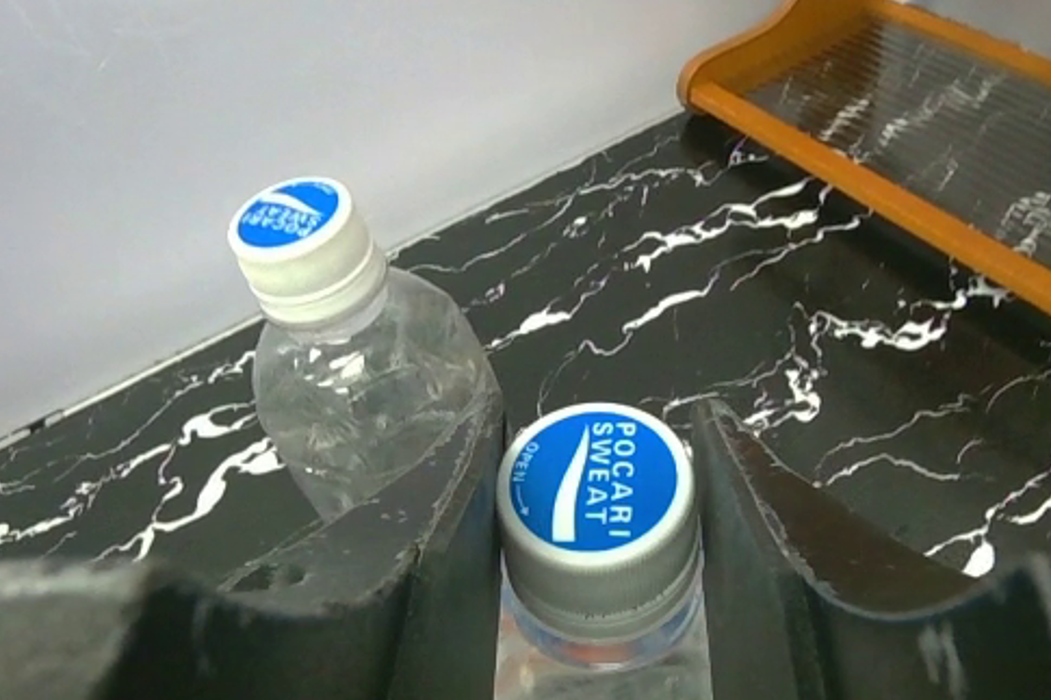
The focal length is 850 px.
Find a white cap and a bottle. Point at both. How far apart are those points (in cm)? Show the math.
White cap: at (594, 488), depth ≈ 12.0 cm
Bottle: at (373, 365), depth ≈ 21.3 cm
Difference in the image plane ≈ 5.9 cm
Depth difference = 21.3 − 12.0 = 9.3 cm
Total distance = √(difference in the image plane² + depth difference²) = √(5.9² + 9.3²) = 11.0 cm
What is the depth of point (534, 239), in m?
0.514
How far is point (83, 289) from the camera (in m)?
0.491
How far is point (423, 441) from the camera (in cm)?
22.6
